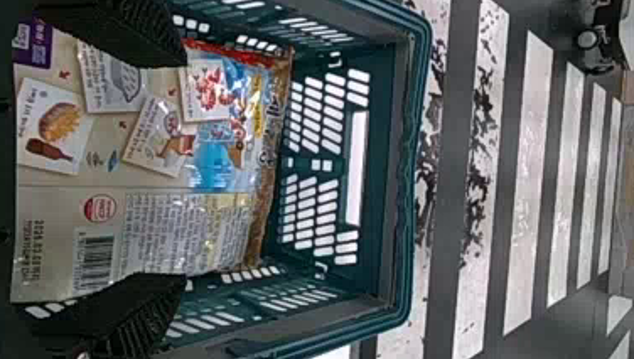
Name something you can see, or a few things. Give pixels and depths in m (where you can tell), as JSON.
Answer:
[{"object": "crate", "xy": [402, 179], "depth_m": 0.243}, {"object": "snack bag", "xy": [157, 139]}]

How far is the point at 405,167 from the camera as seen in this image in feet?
0.80

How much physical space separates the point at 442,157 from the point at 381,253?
5.952 ft

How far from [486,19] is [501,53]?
0.928 feet

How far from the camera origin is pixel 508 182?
8.302 ft

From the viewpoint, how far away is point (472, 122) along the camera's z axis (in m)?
2.14

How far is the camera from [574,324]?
3950 mm

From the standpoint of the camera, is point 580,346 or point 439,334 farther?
point 580,346

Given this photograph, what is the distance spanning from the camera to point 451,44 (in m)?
1.92

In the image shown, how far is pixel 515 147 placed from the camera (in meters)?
2.56

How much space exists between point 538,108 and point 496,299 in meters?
1.50

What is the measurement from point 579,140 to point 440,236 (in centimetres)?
257.9

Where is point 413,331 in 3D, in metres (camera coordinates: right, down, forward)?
(0.502, 0.785, 1.897)

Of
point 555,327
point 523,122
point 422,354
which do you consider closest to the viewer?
point 422,354

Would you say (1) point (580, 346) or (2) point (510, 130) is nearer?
(2) point (510, 130)

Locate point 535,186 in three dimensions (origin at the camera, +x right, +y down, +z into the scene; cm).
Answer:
(173.6, 5.4, 286.8)

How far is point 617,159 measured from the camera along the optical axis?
15.603 ft

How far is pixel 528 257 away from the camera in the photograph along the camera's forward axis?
288.9 cm
